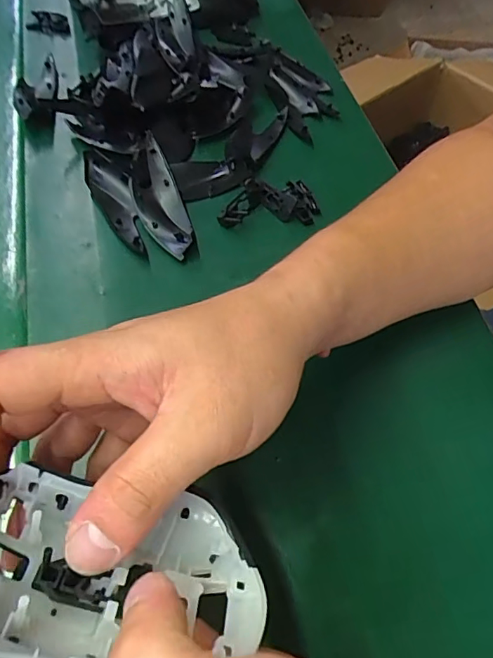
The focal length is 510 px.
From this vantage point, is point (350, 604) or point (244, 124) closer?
point (350, 604)

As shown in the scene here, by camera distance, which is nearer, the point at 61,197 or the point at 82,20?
the point at 61,197

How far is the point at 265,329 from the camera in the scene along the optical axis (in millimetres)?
207

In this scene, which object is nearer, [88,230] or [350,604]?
[350,604]

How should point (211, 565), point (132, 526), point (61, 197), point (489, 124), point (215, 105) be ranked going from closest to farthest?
point (132, 526), point (211, 565), point (489, 124), point (61, 197), point (215, 105)

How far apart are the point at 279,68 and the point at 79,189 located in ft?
0.72

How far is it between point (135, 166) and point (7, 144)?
11.9cm

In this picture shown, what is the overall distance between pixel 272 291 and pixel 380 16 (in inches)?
71.58

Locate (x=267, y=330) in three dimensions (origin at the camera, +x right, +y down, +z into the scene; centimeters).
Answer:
(0.9, 0.1, 20.8)

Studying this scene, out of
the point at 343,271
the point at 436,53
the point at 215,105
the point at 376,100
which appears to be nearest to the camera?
the point at 343,271

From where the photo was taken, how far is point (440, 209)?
11.29 inches

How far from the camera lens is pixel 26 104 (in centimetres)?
40.5

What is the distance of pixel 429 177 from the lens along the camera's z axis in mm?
301

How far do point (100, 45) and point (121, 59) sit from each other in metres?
0.04

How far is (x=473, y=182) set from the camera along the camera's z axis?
29.9cm

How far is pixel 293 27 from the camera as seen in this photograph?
0.58m

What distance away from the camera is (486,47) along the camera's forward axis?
4.473ft

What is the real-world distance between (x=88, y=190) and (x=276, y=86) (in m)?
0.20

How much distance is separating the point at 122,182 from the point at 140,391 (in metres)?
0.24

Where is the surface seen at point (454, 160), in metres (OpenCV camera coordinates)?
(0.126, -0.102, 0.308)

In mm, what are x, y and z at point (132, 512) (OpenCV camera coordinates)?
(-39, 63, 174)

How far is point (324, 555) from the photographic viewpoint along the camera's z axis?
0.848 feet

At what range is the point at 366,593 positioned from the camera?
251 mm
